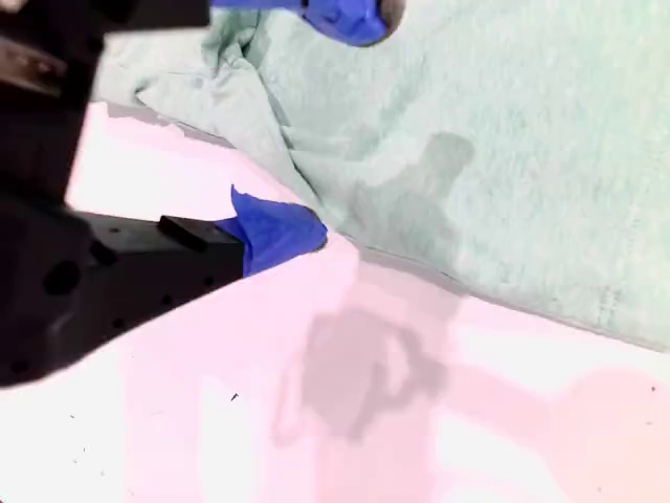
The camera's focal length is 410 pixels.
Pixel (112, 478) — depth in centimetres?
Around 23 centimeters
